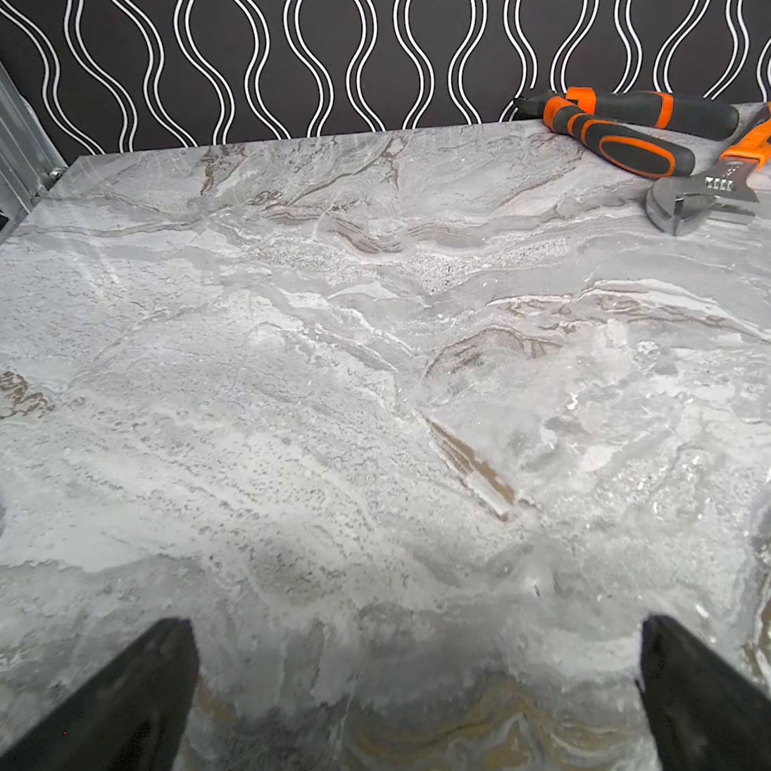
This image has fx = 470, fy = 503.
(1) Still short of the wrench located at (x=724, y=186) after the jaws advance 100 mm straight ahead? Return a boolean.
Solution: true
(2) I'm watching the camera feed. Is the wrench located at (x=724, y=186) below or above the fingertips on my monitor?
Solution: The wrench located at (x=724, y=186) appears above the fingertips in the picture.
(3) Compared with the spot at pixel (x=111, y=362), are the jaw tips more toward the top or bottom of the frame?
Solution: The jaw tips are nearer the bottom of the frame than the spot at pixel (x=111, y=362).
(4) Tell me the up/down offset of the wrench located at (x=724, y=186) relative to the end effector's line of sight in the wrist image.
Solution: Looks like 56 mm up.
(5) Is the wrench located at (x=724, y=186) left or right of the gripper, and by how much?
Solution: Approximately 185 mm right.
